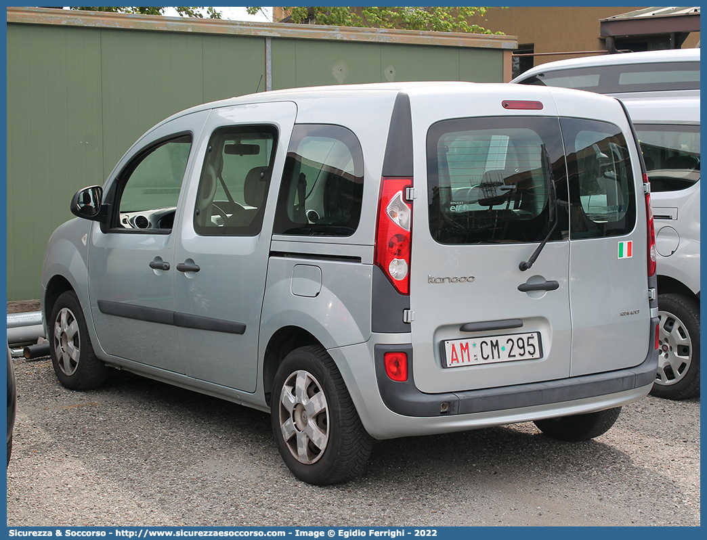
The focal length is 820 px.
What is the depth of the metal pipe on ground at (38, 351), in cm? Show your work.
Endpoints: (23, 354), (49, 347)
Real size ≈ 23.4 cm
Size in the image = √((49 − 23)² + (354 − 347)²) = 27 px
Distance = focal length × real size / size in the image = 820 × 23.4 / 27 = 710.7 cm
